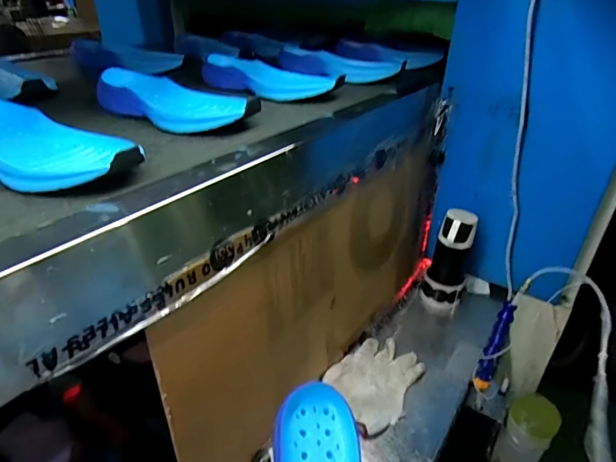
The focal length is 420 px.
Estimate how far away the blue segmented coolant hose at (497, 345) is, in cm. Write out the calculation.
Edge pixels: (513, 302), (477, 390)
Actual size: about 15.7 cm
Size in pixels = sqrt((513 - 477)^2 + (390 - 302)^2) = 95 px
Depth = focal length * actual size / size in pixels = 420 * 15.7 / 95 = 69.4 cm
